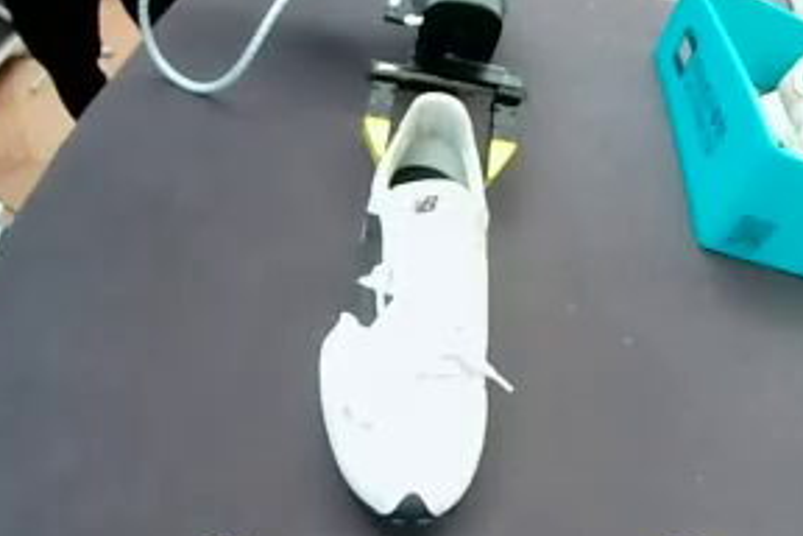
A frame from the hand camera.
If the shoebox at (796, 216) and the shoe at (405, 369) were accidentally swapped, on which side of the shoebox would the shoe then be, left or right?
right
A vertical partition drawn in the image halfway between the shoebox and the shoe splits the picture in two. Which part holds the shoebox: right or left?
right
